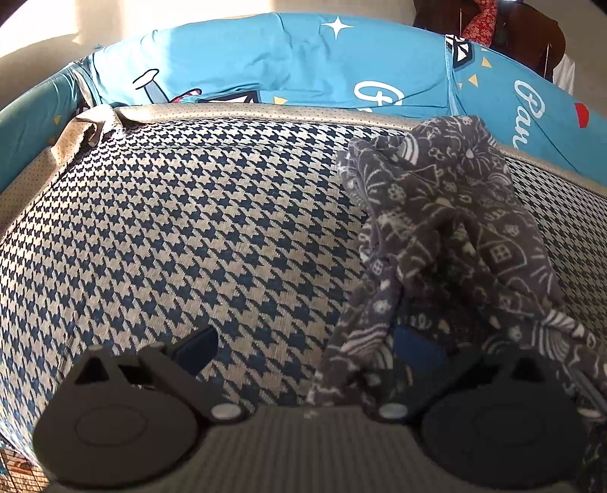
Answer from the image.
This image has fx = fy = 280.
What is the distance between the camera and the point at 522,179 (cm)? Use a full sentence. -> Seen from the camera, the point at 522,179 lies at a depth of 32.8 centimeters.
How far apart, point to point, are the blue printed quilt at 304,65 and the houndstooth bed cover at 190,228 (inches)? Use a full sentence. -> A string stretched from the blue printed quilt at 304,65 to the houndstooth bed cover at 190,228 would measure 11.9 inches.
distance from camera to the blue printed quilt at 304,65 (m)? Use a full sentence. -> From the viewpoint of this photo, the blue printed quilt at 304,65 is 0.352 meters away.
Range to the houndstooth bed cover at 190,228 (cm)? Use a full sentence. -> The houndstooth bed cover at 190,228 sits 25.1 centimeters from the camera.
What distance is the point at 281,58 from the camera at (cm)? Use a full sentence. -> The depth of the point at 281,58 is 34.7 centimeters.
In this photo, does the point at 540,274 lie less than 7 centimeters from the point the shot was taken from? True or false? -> false
